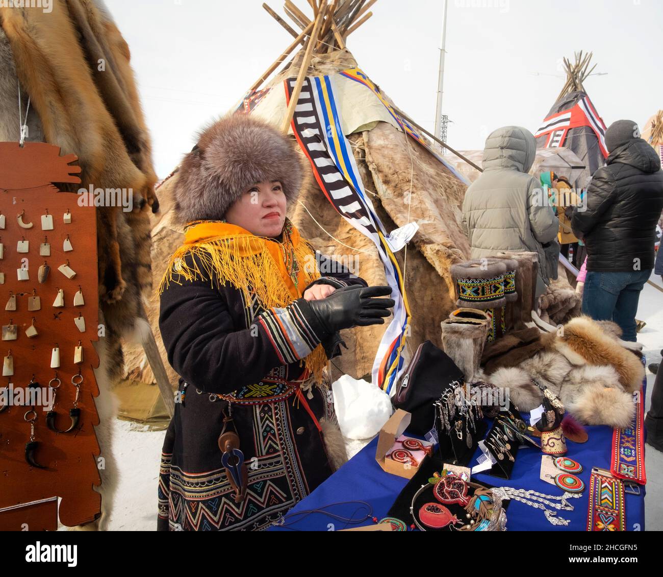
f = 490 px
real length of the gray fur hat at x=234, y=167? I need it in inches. 11.1 in
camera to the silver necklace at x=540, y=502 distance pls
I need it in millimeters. 1033 mm
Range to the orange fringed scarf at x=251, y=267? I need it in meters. 0.994 m
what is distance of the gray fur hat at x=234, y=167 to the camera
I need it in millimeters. 1035 mm
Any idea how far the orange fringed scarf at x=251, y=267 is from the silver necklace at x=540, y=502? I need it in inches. 30.9 in
